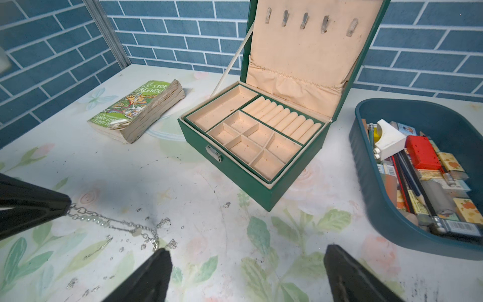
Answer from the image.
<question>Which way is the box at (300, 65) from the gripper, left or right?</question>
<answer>right</answer>
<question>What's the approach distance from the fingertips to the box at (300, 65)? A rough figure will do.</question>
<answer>30 centimetres</answer>
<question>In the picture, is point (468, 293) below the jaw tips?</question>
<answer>yes</answer>
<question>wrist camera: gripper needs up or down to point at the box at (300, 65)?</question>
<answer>up</answer>
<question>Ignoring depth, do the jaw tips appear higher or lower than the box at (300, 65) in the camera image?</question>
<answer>lower</answer>
